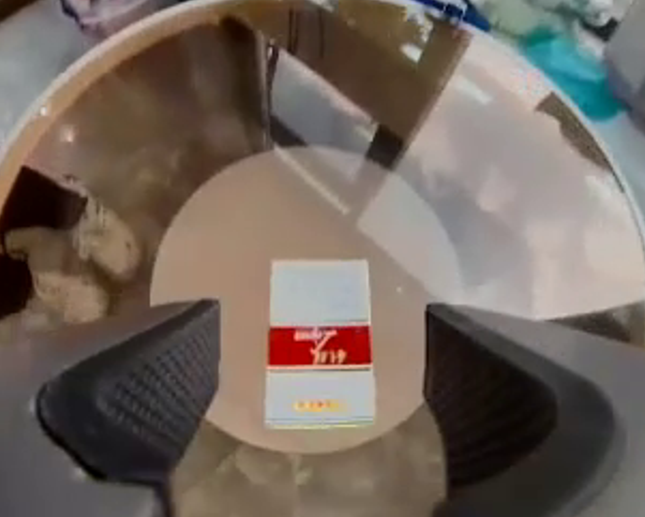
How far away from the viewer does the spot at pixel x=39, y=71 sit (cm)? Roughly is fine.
The distance between the camera and the spot at pixel x=39, y=71 comes out to 73 cm.
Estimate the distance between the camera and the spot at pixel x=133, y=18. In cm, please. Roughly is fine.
The range from the camera to the spot at pixel x=133, y=18 is 53 cm.
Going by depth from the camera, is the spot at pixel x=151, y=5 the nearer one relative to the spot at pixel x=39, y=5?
Yes
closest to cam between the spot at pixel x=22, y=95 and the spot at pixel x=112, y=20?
Between the spot at pixel x=22, y=95 and the spot at pixel x=112, y=20, the lens is nearest to the spot at pixel x=112, y=20.
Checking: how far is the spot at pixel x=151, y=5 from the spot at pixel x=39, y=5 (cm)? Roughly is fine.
Going straight from the spot at pixel x=151, y=5 to the spot at pixel x=39, y=5 covers 91 cm.
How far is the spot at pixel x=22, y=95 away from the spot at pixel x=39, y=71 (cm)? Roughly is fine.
The spot at pixel x=22, y=95 and the spot at pixel x=39, y=71 are 10 cm apart.
